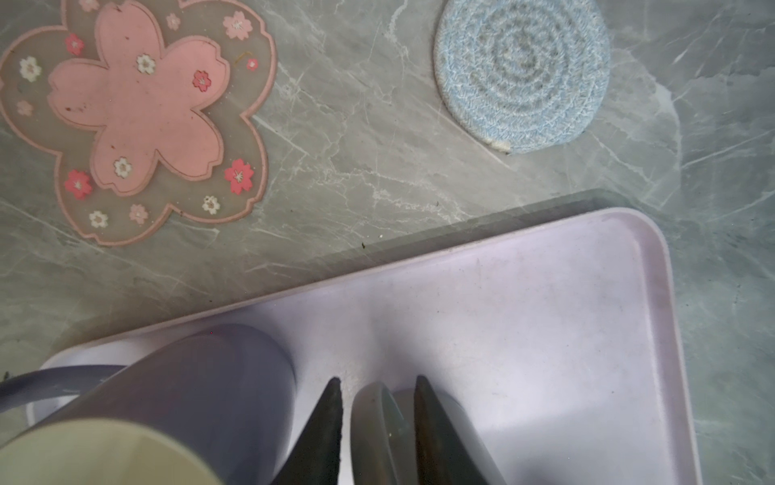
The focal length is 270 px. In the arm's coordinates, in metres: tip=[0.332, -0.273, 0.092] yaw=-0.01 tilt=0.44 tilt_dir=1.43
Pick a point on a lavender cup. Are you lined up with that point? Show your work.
Lavender cup: at (188, 399)
Where the gripper would land: (367, 322)
Offset right in the picture ~ -0.069 m
Offset up in the picture ~ -0.005 m
Picture right, in the arm's axes = (cos(yaw), sin(yaw)) = (cos(-0.01), sin(-0.01)) = (1.000, -0.010)
Picture up, in the arm's axes = (-sin(yaw), cos(yaw)) = (0.010, 1.000)
Move = offset right * picture right + offset up * picture up = -0.069 * (1.000, -0.010) + (-0.005) * (0.010, 1.000) = (-0.069, -0.004) m
New position = tip + move = (0.332, -0.273) + (-0.069, -0.004) = (0.263, -0.277) m
Length of the move = sqrt((-0.069)**2 + (-0.004)**2) = 0.069 m
Lined up (within 0.02 m)? 0.069 >= 0.02, so no
